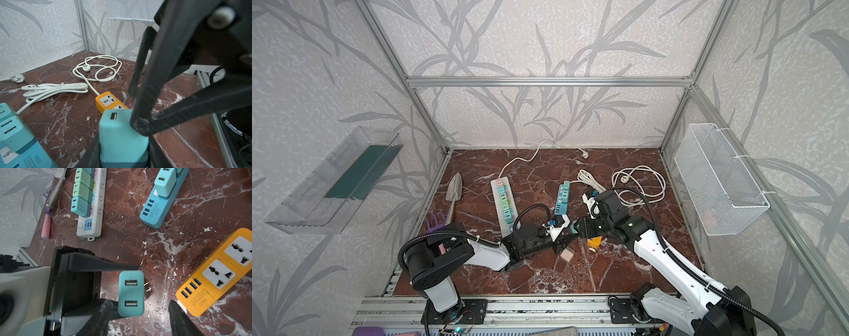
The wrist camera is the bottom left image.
Find the true width of the teal plug at 130,295. -> It measures about 0.025 meters.
Tell me the distance between the camera and the orange power strip at 199,302. -> The orange power strip at 199,302 sits about 0.176 meters away.
